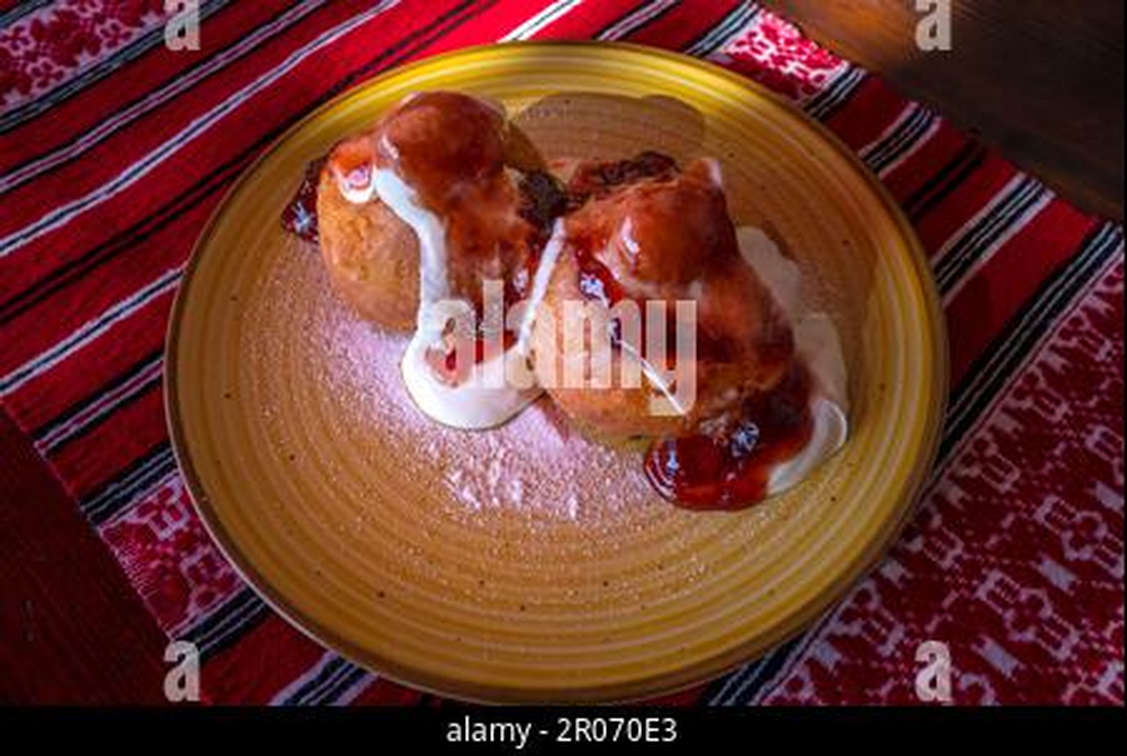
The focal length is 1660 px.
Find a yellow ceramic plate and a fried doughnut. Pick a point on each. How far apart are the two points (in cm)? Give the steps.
Yellow ceramic plate: pixel (544, 496), depth ≈ 58.8 cm
Fried doughnut: pixel (667, 266), depth ≈ 54.6 cm
Offset across the image ≈ 8.9 cm
Depth offset = 58.8 - 54.6 = 4.2 cm
Distance = sqrt(offset across the image^2 + depth offset^2) = sqrt(8.9^2 + 4.2^2) = 9.8 cm
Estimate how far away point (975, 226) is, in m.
0.663
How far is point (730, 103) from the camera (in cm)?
67.6
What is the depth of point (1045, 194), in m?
0.671
